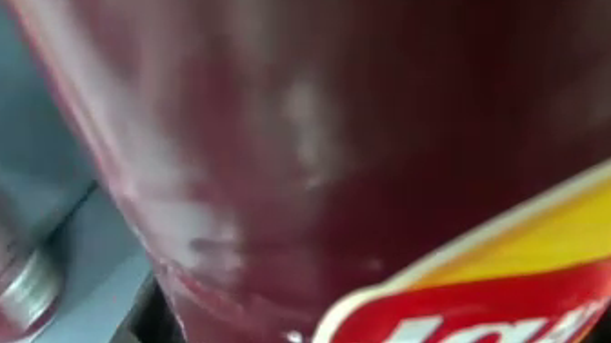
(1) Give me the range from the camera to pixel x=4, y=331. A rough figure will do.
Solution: Approximately 0.33 metres.
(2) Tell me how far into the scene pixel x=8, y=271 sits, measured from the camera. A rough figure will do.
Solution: It's 0.31 metres away.
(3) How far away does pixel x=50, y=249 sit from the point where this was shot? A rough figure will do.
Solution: It's roughly 0.39 metres from the lens.
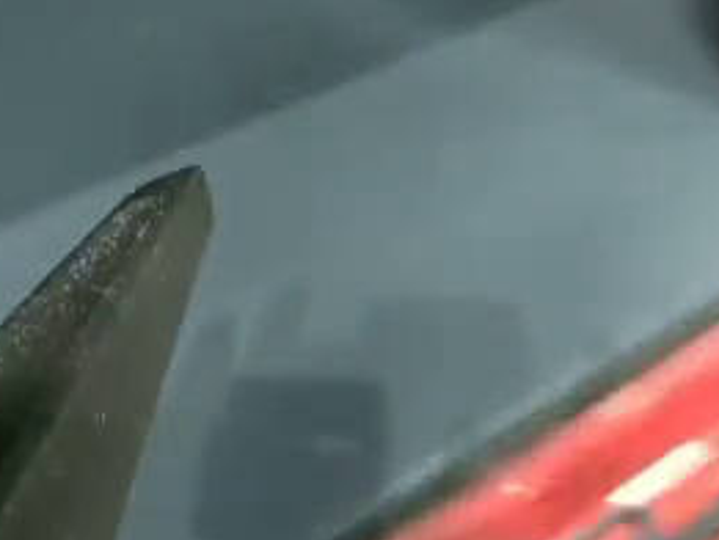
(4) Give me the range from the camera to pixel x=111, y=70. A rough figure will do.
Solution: Approximately 0.30 metres.
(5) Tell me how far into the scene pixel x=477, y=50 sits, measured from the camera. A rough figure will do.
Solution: It's 0.30 metres away.
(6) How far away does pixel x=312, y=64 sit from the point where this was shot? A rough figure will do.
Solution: It's roughly 0.30 metres from the lens.
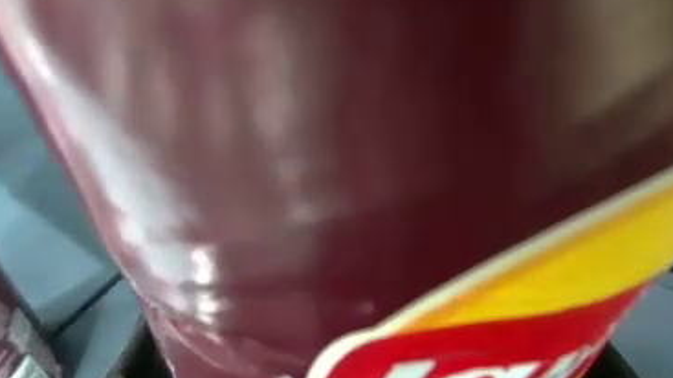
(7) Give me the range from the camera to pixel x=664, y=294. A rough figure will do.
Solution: Approximately 0.31 metres.
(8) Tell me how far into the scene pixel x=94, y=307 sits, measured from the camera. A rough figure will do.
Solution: It's 0.32 metres away.
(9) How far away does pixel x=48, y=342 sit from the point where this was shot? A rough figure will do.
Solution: It's roughly 0.28 metres from the lens.
